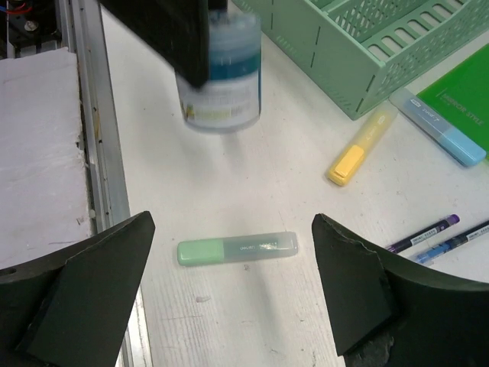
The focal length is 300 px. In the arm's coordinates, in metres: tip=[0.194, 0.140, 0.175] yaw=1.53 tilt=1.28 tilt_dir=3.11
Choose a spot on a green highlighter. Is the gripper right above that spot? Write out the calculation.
Green highlighter: at (237, 248)
Spot straight below the gripper: (242, 267)
Offset right in the image ≈ -0.005 m
Offset up in the image ≈ 0.016 m
Image right, in the arm's axes = (cos(yaw), sin(yaw)) = (cos(1.53), sin(1.53)) = (0.041, 0.999)
Image up, in the arm's axes = (-sin(yaw), cos(yaw)) = (-0.999, 0.041)
Move = offset right × image right + offset up × image up = -0.005 × (0.041, 0.999) + 0.016 × (-0.999, 0.041) = (-0.016, -0.004) m
Target = tip + move = (0.194, 0.140) + (-0.016, -0.004) = (0.178, 0.136) m
Distance to move = √((-0.016)² + (-0.004)²) = 0.016 m
Lined up (within 0.02 m)? 0.016 < 0.02, so yes
